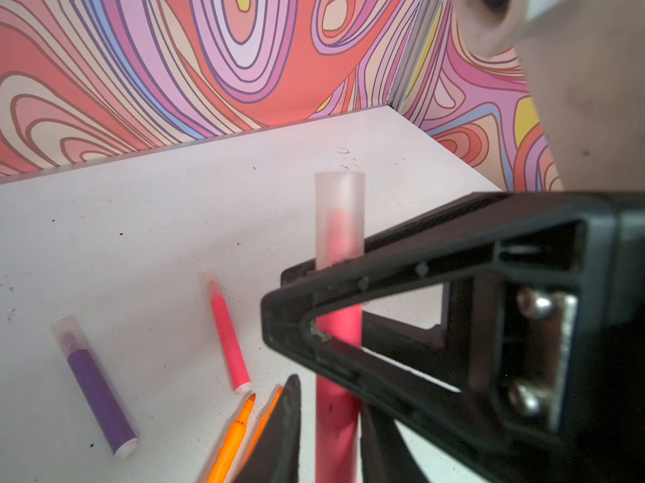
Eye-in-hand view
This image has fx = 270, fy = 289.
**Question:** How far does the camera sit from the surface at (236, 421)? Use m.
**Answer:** It's 0.242 m away.

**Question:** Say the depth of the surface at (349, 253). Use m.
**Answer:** Roughly 0.080 m.

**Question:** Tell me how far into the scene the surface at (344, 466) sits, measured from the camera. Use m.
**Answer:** Depth: 0.089 m.

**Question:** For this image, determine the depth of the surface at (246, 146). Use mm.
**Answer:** Depth: 505 mm.

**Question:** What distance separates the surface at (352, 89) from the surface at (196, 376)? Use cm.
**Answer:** The distance is about 66.1 cm.

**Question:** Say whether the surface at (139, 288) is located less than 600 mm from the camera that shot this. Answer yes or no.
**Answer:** yes

